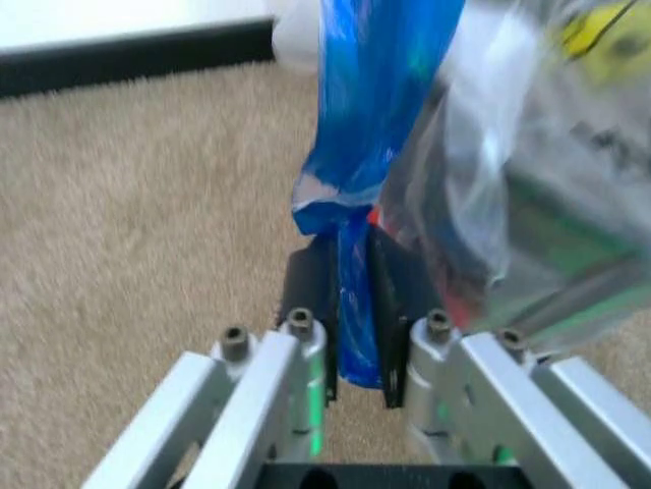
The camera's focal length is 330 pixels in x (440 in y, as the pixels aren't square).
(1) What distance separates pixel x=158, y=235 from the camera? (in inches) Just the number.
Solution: 15.2
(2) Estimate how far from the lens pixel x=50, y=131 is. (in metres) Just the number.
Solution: 0.425
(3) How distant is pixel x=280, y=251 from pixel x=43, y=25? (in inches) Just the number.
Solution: 13.9
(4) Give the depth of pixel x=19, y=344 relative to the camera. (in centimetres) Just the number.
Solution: 33.2
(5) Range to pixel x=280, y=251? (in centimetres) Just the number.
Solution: 39.2
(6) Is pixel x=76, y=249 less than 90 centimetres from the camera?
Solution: yep
